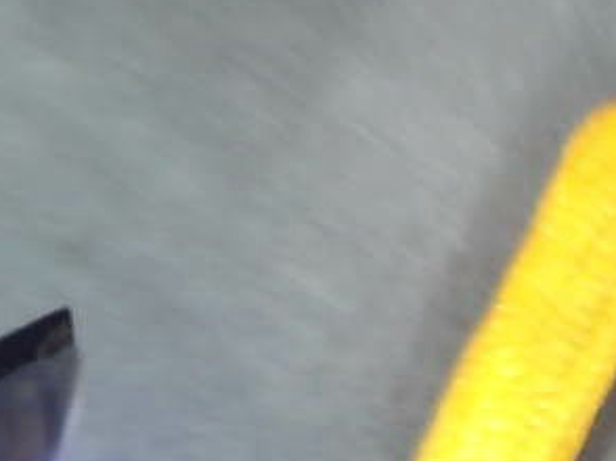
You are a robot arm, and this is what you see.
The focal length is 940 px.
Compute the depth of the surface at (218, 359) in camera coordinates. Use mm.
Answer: Roughly 282 mm from the viewpoint.
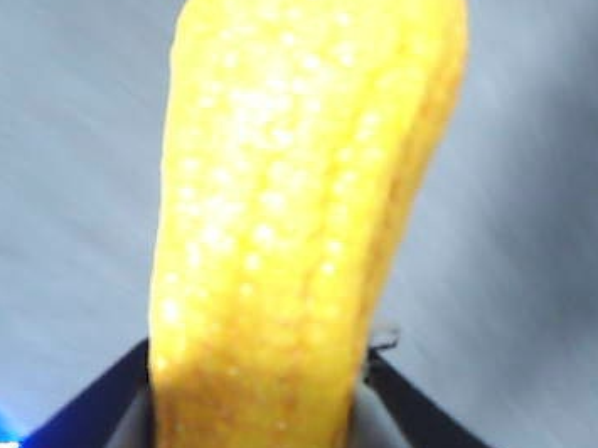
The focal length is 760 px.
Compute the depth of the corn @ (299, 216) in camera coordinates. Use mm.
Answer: Roughly 93 mm from the viewpoint.
